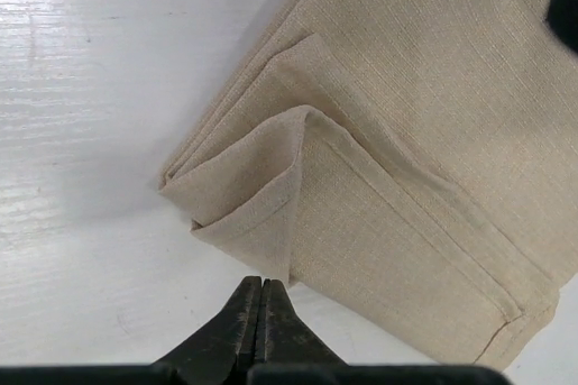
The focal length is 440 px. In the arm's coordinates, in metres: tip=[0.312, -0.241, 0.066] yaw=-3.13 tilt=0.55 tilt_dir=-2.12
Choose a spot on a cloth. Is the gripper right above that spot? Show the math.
Cloth: pixel (407, 154)
Going straight down, the gripper lands at: (234, 233)
Error right in the image ≈ 0.084 m
Error up in the image ≈ 0.026 m
Image right, in the arm's axes = (cos(yaw), sin(yaw)) = (cos(-3.13), sin(-3.13)) = (-1.000, -0.012)
Image up, in the arm's axes = (-sin(yaw), cos(yaw)) = (0.012, -1.000)
Move = error right * image right + error up * image up = 0.084 * (-1.000, -0.012) + 0.026 * (0.012, -1.000) = (-0.084, -0.027) m
Goal = tip + move = (0.312, -0.241) + (-0.084, -0.027) = (0.228, -0.268) m
Length of the move = sqrt((-0.084)^2 + (-0.027)^2) = 0.088 m
Lined up (within 0.02 m)? 0.088 >= 0.02, so no
